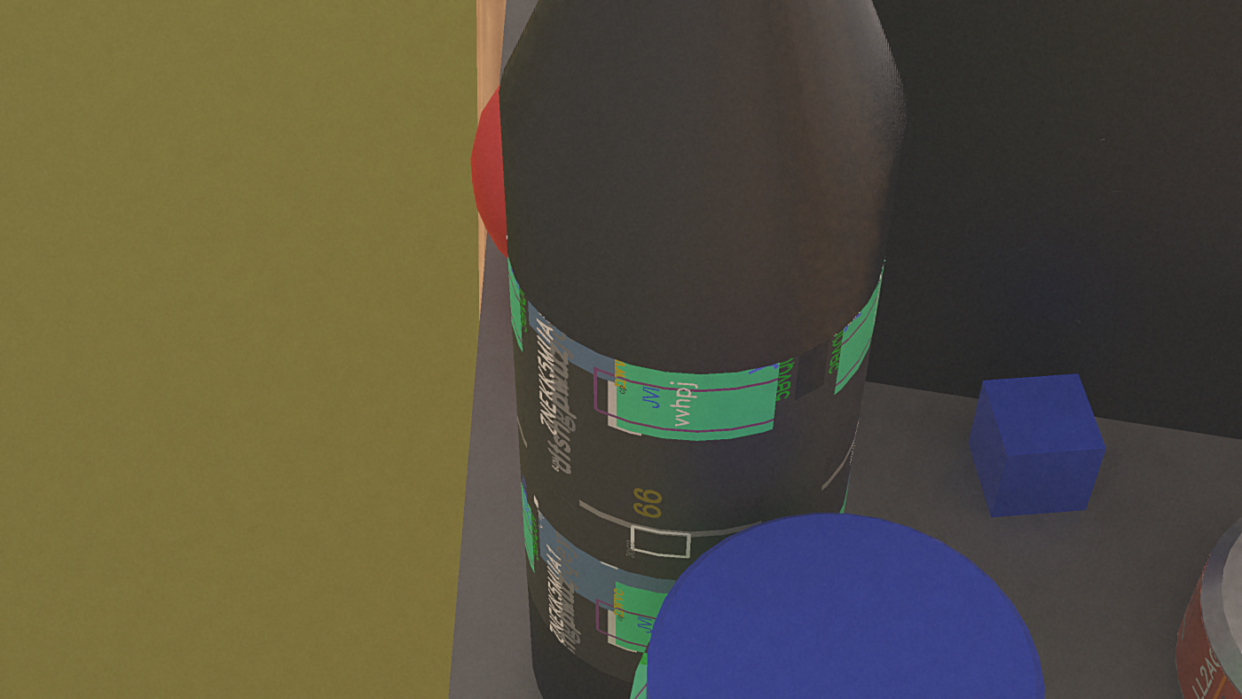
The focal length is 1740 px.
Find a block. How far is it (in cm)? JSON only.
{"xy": [1035, 445], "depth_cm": 47.2}
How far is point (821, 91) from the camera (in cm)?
29.4
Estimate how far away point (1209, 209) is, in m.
0.45
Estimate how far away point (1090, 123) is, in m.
0.44
